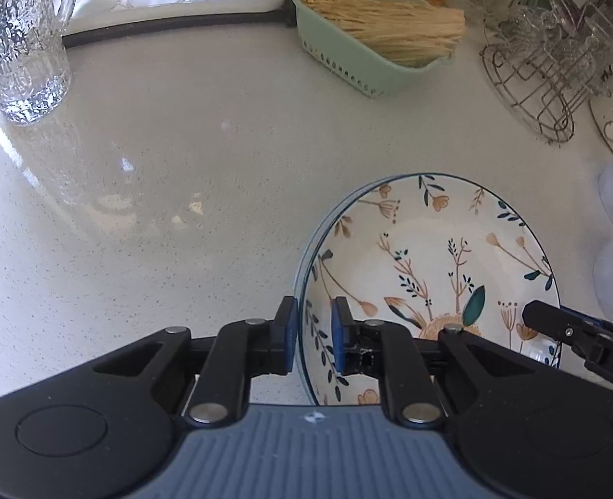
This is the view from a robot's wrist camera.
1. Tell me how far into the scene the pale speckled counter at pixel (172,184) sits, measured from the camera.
9.1 inches
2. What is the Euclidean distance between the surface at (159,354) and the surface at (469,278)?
8.1 inches
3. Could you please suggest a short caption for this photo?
Gripper at a floral plate
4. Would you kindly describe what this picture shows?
A black gripper reaches toward a floral-patterned plate with a blue rim on a pale, shiny surface, with a clear glass, a green basket and some wire items near the edges.
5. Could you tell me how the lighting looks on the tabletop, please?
Bright, with shiny reflections
